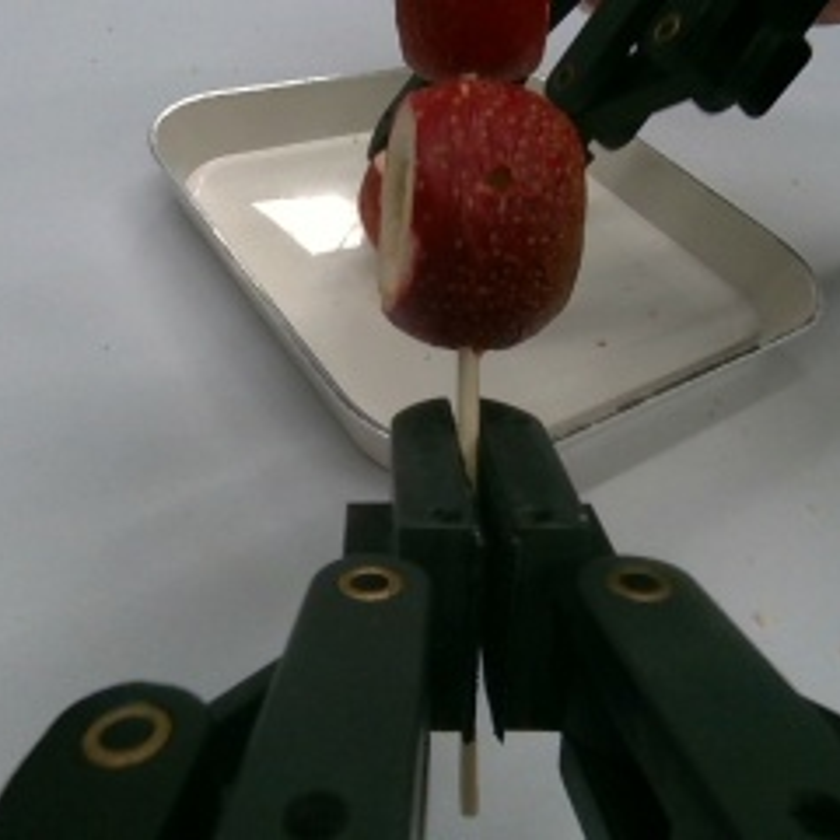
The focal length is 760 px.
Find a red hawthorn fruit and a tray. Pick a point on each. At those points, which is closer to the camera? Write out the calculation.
Red hawthorn fruit: at (488, 180), depth ~ 7.7 cm
Tray: at (698, 292), depth ~ 22.4 cm
Depths: 7.7 < 22.4
Closer: red hawthorn fruit
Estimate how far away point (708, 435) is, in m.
0.19
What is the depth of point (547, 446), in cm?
8.9
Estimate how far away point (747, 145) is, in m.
0.31
